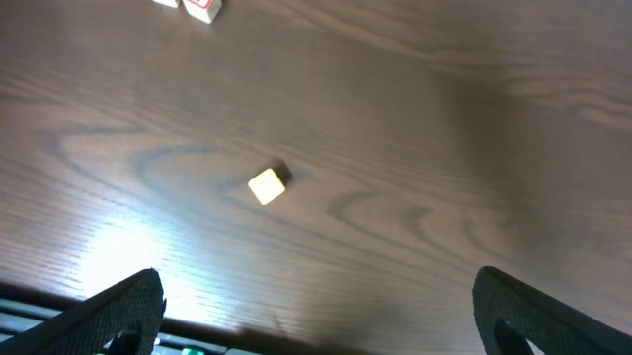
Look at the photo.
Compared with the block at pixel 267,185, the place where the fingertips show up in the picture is lower.
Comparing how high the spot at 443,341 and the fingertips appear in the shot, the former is lower.
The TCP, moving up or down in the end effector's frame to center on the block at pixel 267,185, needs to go 8.4 centimeters down.
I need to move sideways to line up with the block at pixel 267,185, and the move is 5.2 centimeters left.
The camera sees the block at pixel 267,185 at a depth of 35.1 centimeters.
